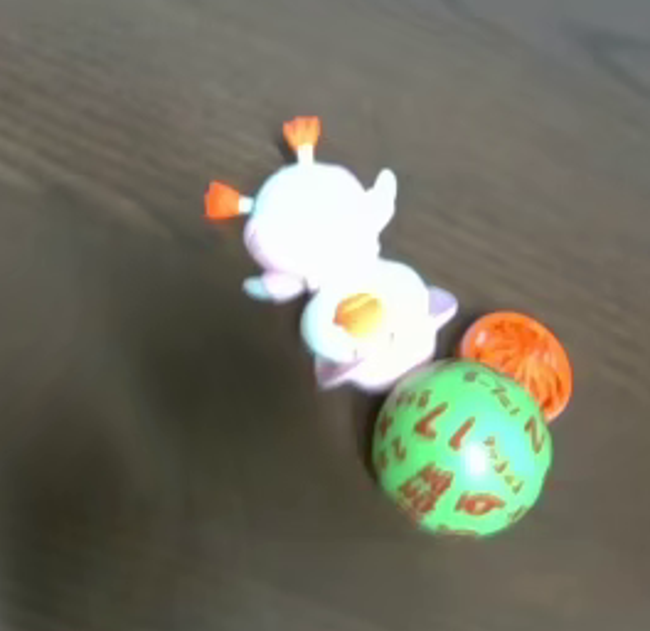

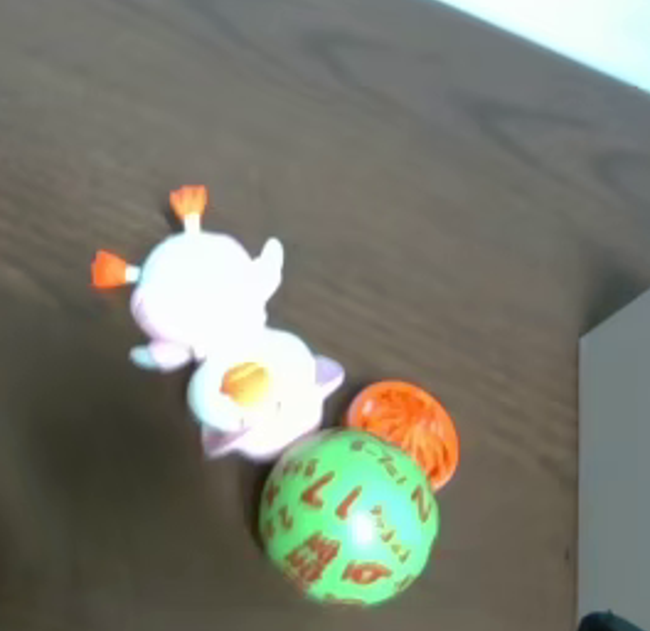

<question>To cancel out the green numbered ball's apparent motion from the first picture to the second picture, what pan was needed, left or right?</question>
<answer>left</answer>
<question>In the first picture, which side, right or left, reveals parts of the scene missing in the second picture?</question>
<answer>left</answer>
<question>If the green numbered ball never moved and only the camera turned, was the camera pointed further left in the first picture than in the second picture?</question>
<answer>yes</answer>
